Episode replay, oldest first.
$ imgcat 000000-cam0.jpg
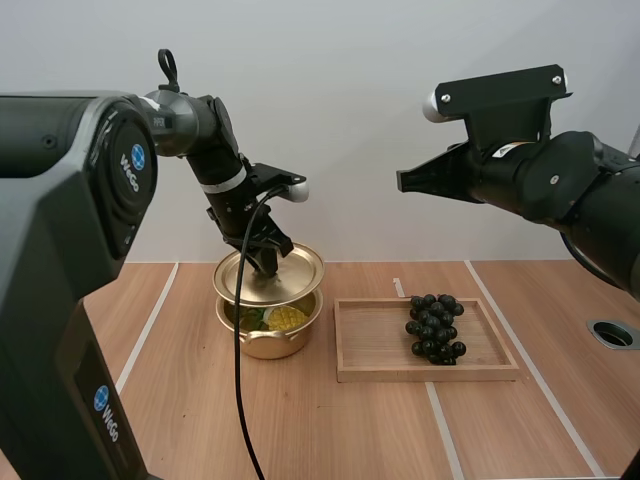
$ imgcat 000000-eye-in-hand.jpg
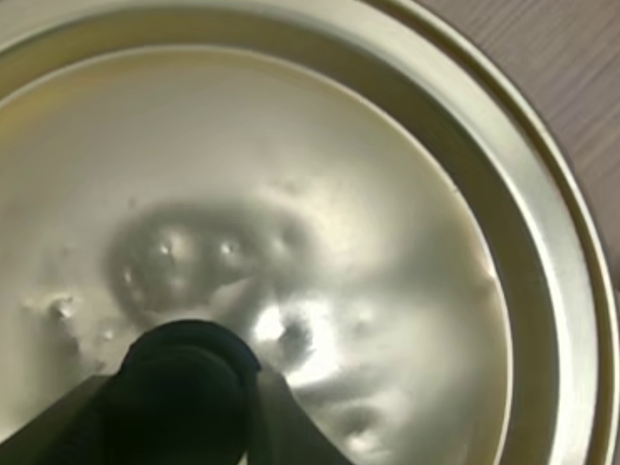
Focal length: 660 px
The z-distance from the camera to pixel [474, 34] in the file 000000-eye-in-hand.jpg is 25 cm.
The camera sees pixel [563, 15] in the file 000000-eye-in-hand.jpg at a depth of 26 cm.
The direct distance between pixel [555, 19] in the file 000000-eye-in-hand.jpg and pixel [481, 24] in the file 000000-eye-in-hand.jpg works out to 3 cm.
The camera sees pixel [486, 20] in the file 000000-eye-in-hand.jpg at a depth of 25 cm.
